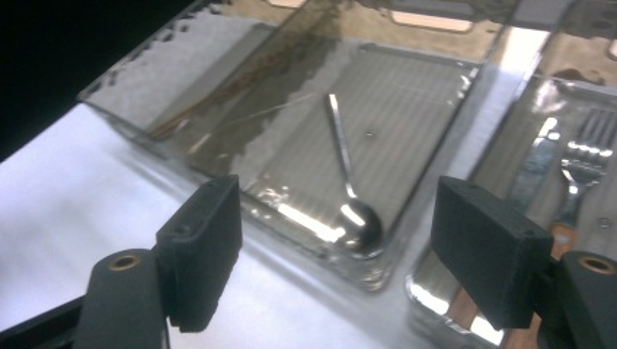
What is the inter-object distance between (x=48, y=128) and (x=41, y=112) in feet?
0.190

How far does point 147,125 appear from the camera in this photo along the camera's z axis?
1.271ft

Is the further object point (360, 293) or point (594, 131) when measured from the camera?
point (594, 131)

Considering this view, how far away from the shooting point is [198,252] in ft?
0.217

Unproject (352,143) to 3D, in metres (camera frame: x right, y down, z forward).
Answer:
(0.042, -0.029, 0.298)

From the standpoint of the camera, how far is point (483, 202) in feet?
0.262

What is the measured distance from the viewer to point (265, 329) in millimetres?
224

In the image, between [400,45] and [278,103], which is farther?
[400,45]

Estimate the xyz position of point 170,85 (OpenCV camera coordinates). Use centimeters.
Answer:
(-17.3, -11.3, 39.8)

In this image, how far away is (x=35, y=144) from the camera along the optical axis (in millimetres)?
423

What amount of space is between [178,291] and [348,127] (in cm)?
26.3

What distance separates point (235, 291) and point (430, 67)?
289 mm

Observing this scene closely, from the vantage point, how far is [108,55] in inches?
20.47

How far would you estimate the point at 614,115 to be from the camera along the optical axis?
0.252 meters

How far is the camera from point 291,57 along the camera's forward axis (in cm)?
32.3

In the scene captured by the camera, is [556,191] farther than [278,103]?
No

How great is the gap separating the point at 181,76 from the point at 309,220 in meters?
0.273

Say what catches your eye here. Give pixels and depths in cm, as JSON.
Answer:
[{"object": "wooden-handled knife", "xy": [536, 166], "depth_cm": 24.3}, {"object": "fork", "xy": [581, 173], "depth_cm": 23.2}, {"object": "spoon", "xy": [355, 217], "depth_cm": 25.2}]
